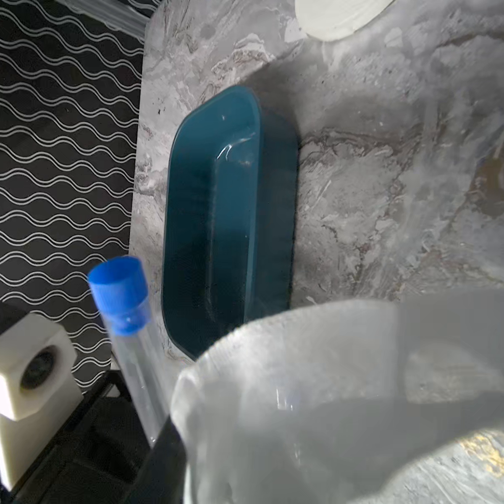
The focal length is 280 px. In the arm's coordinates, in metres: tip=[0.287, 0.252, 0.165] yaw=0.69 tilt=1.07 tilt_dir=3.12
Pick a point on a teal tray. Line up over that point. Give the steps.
Teal tray: pixel (222, 209)
Going straight down, the gripper lands at: (413, 352)
Offset right in the picture: about -0.202 m
Offset up in the picture: about 0.133 m
Picture right, in the arm's axes = (cos(yaw), sin(yaw)) = (cos(0.69), sin(0.69)) = (0.771, 0.637)
Picture up, in the arm's axes = (-sin(yaw), cos(yaw)) = (-0.637, 0.771)
Move = offset right * picture right + offset up * picture up = -0.202 * (0.771, 0.637) + 0.133 * (-0.637, 0.771) = (-0.240, -0.026) m
Goal = tip + move = (0.287, 0.252) + (-0.240, -0.026) = (0.047, 0.226) m
Length of the move = sqrt((-0.240)^2 + (-0.026)^2) = 0.241 m
Lined up before the move (within 0.02 m)? 0.241 >= 0.02, so no
